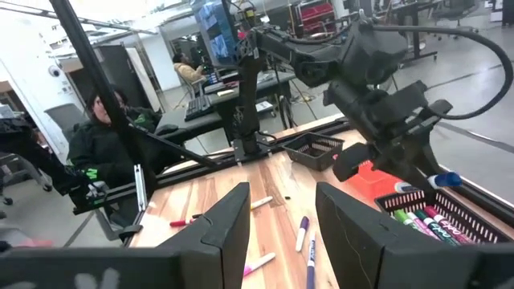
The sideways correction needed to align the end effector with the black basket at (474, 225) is three hundred fourteen millimetres right.
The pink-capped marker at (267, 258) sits four hundred seventeen millimetres from the gripper's fingertips.
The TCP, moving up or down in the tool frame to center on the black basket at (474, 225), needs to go one hundred ninety-four millimetres down.
